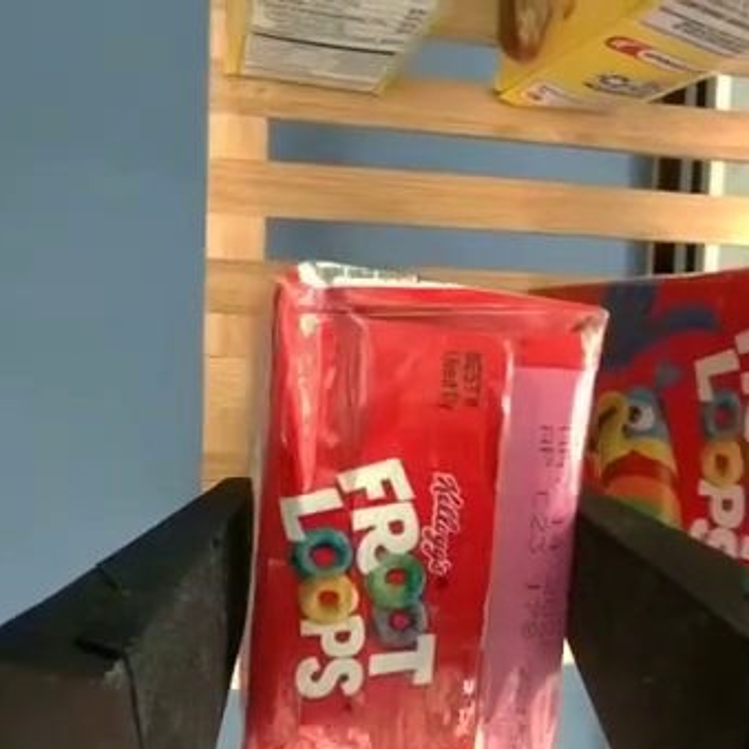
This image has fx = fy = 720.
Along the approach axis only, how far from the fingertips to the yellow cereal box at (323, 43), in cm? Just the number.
9.0
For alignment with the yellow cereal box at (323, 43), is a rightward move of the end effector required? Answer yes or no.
no
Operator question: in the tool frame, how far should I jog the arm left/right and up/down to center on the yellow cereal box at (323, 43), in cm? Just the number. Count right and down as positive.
-1.5, -7.4
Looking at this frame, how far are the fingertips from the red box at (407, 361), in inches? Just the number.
1.3
